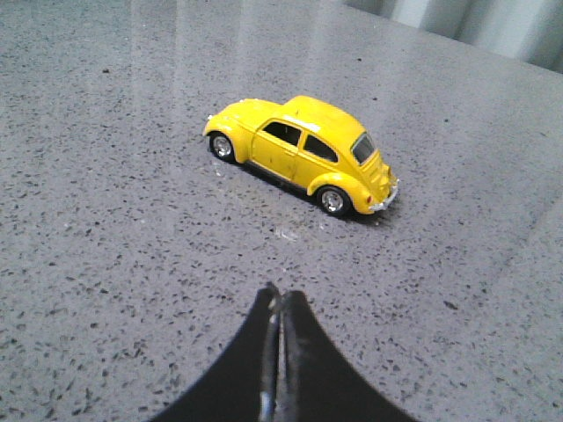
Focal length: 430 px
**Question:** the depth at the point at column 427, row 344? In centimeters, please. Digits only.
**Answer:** 17.0

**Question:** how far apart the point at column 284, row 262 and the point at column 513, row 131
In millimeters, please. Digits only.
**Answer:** 271

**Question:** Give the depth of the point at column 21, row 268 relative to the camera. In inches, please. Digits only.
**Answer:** 6.3

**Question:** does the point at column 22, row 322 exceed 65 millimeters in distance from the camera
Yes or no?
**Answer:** yes

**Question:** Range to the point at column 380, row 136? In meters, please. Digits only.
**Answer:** 0.305

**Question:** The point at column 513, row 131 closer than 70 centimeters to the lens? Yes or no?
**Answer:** yes

